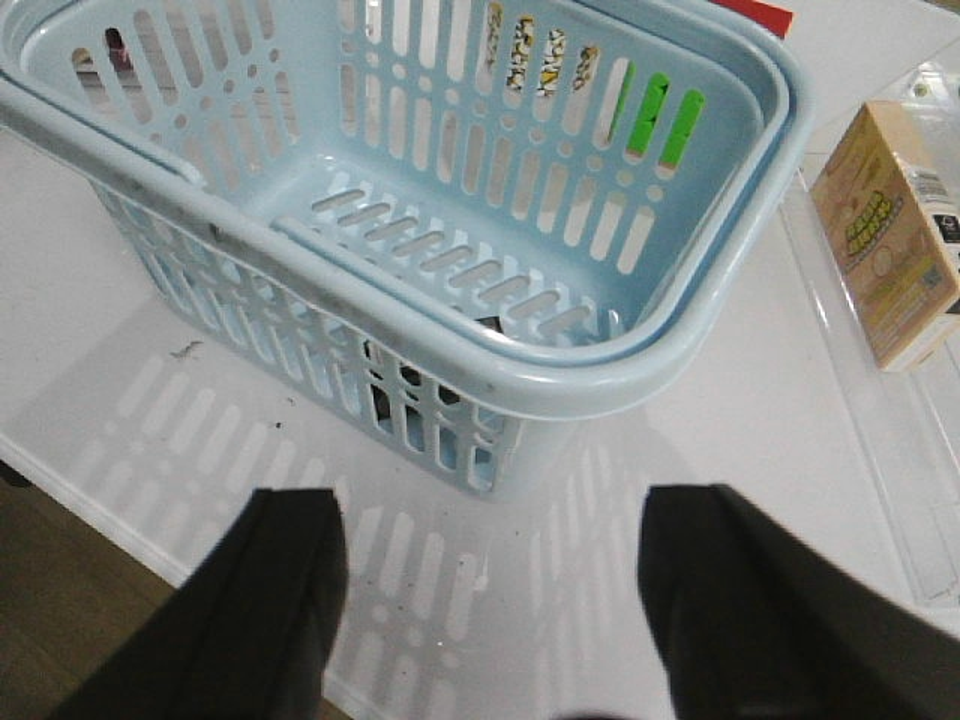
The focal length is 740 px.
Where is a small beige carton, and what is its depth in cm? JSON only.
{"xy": [885, 206], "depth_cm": 45.3}
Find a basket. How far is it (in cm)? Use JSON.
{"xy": [471, 218], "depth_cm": 49.2}
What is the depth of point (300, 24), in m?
0.44
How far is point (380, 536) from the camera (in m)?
0.38
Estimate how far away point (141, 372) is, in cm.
42.3
